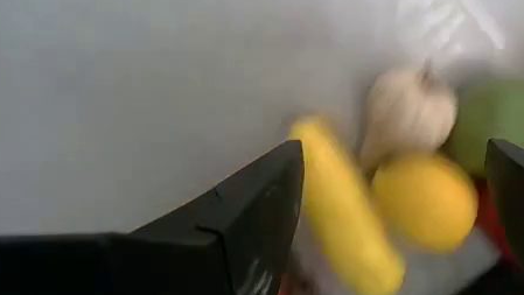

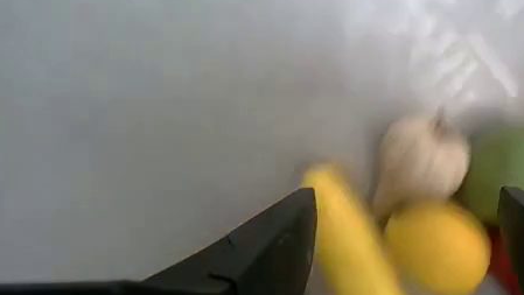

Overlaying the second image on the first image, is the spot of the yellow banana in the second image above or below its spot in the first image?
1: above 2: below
2: below
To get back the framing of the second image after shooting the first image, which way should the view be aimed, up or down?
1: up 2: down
1: up
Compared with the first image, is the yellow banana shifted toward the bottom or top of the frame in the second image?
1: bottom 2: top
1: bottom
